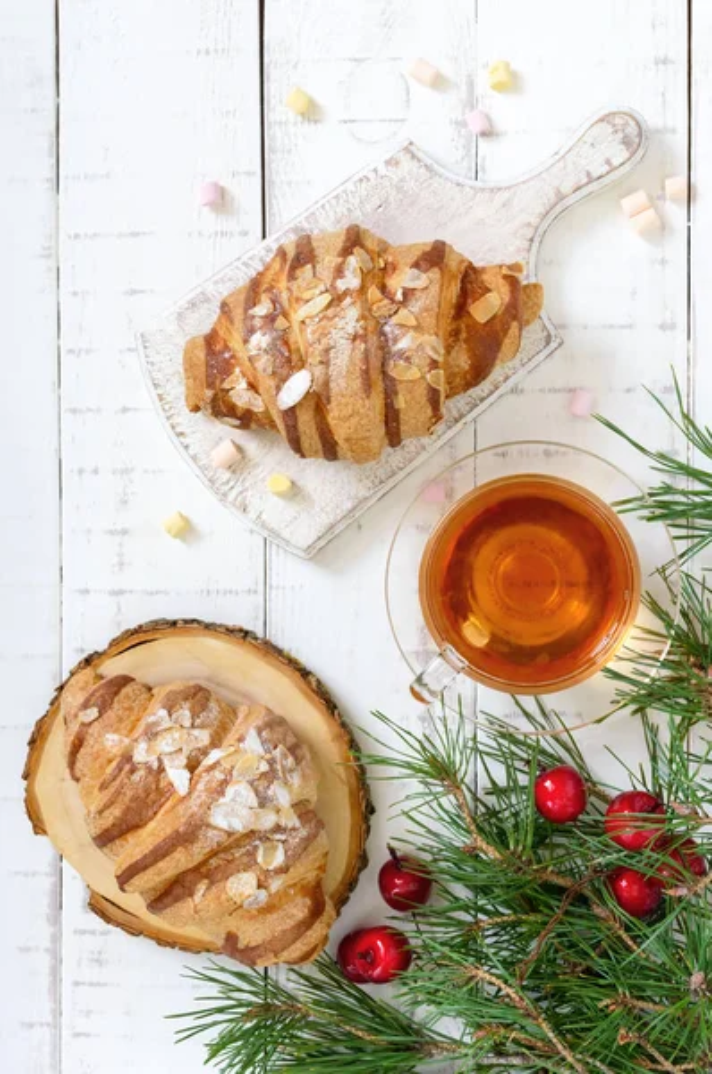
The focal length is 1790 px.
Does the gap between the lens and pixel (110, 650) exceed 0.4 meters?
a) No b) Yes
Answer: b) Yes
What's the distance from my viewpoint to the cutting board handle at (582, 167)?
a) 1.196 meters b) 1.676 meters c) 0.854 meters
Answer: c) 0.854 meters
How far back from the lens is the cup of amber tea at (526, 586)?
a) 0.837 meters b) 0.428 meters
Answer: a) 0.837 meters
